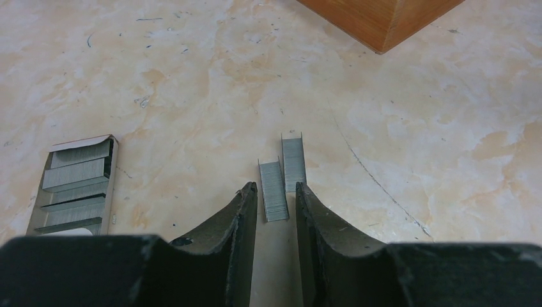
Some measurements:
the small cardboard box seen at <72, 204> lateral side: left
